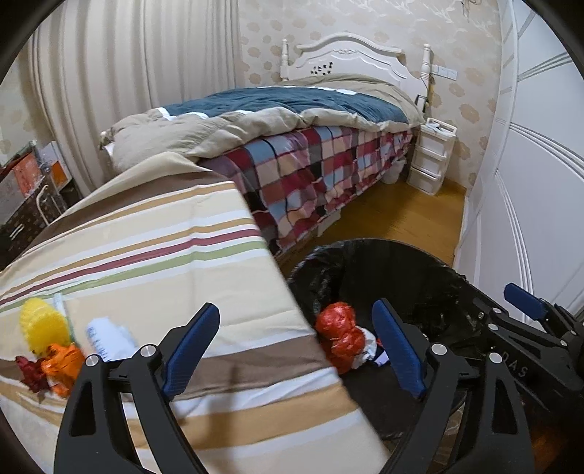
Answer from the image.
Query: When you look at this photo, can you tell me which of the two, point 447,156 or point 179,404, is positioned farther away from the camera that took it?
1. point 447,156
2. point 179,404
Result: 1
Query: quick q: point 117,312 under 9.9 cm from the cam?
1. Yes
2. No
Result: 2
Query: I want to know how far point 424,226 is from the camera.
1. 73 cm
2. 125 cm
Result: 2
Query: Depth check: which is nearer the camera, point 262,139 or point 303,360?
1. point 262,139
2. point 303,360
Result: 2
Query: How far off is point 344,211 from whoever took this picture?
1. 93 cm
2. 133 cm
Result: 2
